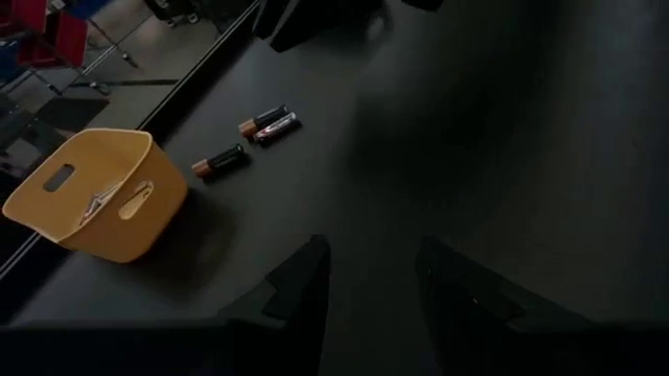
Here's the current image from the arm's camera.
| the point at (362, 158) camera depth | 9.9 inches. |
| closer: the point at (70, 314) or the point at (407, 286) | The point at (407, 286). |
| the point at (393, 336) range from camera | 6.6 inches. |
